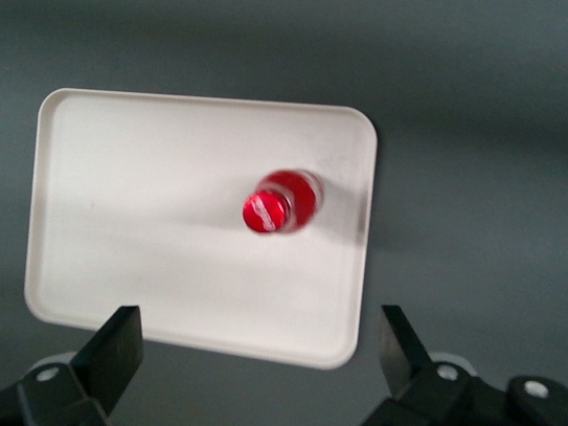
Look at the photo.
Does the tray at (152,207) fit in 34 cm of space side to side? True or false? True
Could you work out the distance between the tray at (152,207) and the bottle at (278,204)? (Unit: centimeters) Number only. 20.4
